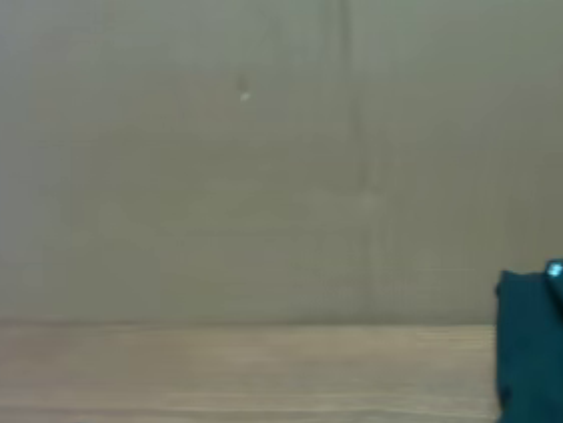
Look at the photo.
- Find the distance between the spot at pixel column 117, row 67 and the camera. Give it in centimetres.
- about 64.0 centimetres
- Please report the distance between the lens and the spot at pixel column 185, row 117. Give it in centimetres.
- about 63.9 centimetres
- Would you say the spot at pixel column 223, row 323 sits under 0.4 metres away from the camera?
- no
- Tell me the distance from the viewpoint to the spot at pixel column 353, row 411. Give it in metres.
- about 0.508 metres
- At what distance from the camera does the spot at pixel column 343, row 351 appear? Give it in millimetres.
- about 605 millimetres
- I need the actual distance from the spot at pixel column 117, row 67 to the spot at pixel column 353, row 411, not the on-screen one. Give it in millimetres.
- about 378 millimetres
